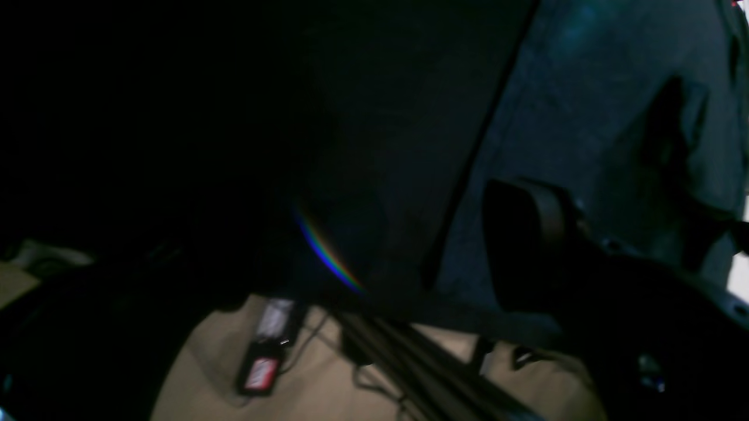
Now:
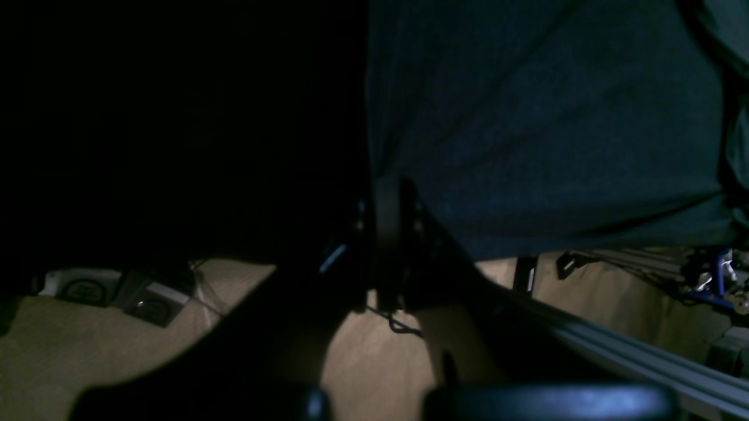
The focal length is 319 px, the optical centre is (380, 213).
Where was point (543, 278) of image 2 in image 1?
[496, 364]
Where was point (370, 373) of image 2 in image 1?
out of view
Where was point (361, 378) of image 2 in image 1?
out of view
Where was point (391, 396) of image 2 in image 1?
out of view
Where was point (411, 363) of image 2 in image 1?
out of view
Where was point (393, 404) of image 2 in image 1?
out of view
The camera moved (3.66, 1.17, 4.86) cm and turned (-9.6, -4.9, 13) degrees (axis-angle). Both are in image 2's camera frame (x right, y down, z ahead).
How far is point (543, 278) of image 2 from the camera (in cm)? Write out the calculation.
Match in image 1: (496, 364)
Lens distortion: small
Corrected for the turn = (496, 364) rotated by (9.6, 4.9, -13) degrees = (545, 276)
Parallax in x = 545 - 543 = 2 px, too small to triangulate
Depth by eye ≈ 156.9 cm
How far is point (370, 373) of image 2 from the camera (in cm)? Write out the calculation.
Match in image 1: out of view, so can't triangulate
Depth by eye ≈ 105.1 cm
